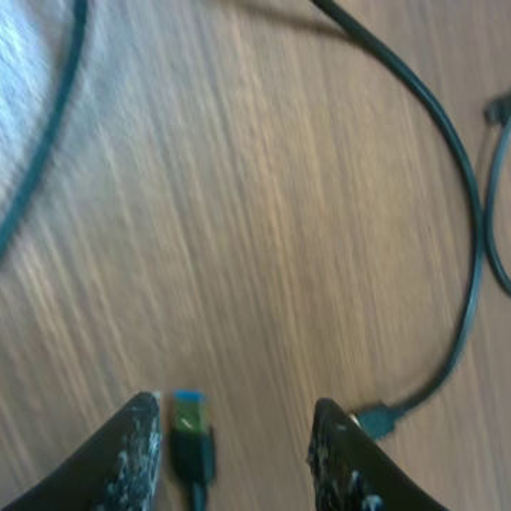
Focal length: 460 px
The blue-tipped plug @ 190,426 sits 2.9 inches from the gripper's fingertips.
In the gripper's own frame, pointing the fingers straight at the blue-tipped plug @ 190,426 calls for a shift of 0.7 inches left and 2.1 inches down.
